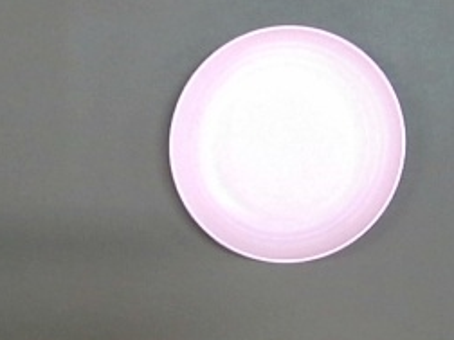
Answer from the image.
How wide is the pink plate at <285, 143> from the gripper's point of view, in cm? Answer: 20.1 centimetres
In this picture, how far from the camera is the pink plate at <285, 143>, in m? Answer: 0.601 metres
